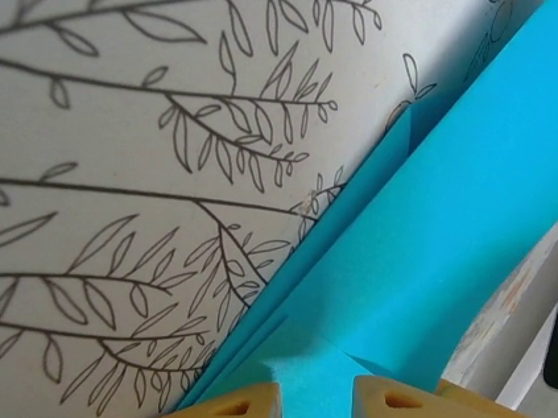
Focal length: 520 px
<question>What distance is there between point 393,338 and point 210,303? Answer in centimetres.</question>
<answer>Just about 5.8 cm.</answer>
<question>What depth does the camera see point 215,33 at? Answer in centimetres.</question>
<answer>Depth: 5.0 cm.</answer>
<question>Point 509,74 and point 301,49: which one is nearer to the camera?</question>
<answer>Point 301,49 is closer.</answer>
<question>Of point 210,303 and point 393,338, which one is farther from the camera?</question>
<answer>Probably point 393,338.</answer>
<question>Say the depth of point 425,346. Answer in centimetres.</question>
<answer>12.9 cm, roughly.</answer>
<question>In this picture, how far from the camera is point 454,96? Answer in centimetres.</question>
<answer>Roughly 10.6 cm.</answer>
